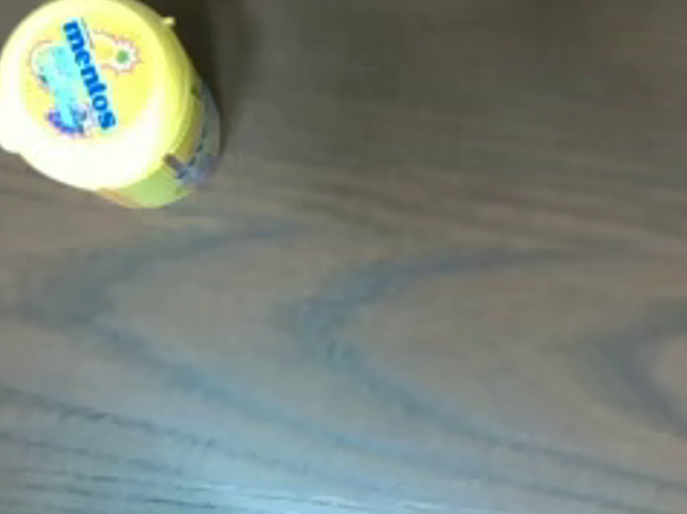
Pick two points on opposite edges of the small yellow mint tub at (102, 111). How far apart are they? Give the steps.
Physical size ≈ 5.4 cm
Edge pixels: (79, 185), (144, 6)
Apparent size = √((144 − 79)² + (185 − 6)²) = 190 px
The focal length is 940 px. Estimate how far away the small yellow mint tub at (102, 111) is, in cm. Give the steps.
Distance from the camera = focal length × physical size ÷ apparent size = 940 × 5.4 ÷ 190 = 26.7 cm
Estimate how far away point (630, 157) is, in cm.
34.7
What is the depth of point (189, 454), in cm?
34.3
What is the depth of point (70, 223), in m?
0.352
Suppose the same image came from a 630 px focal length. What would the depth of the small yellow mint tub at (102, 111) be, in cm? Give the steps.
Distance from the camera = focal length × physical size ÷ apparent size = 630 × 5.4 ÷ 190 = 17.9 cm
